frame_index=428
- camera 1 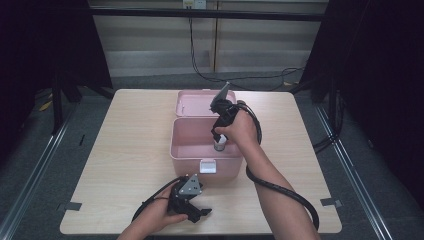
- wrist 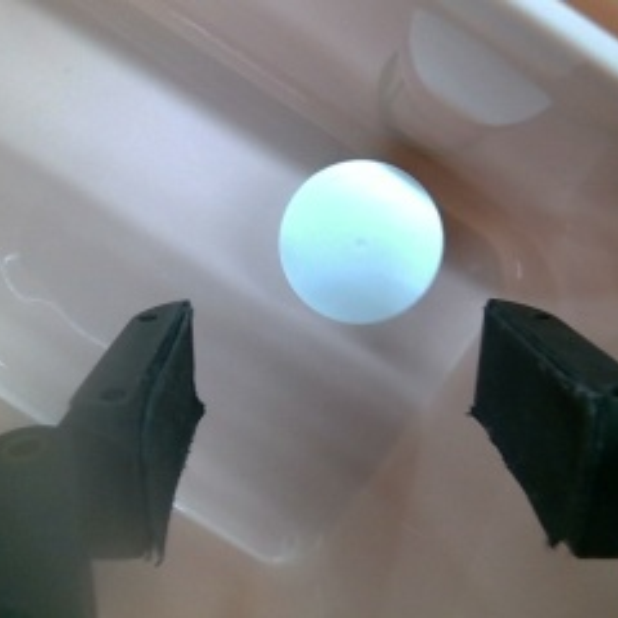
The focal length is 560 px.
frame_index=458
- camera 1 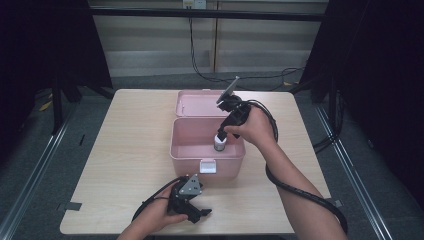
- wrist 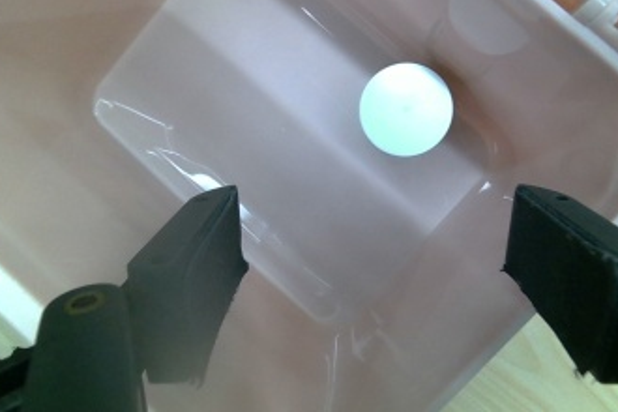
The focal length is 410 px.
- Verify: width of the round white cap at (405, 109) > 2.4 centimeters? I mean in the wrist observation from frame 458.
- yes
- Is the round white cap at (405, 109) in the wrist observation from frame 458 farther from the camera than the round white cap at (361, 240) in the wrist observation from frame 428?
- yes
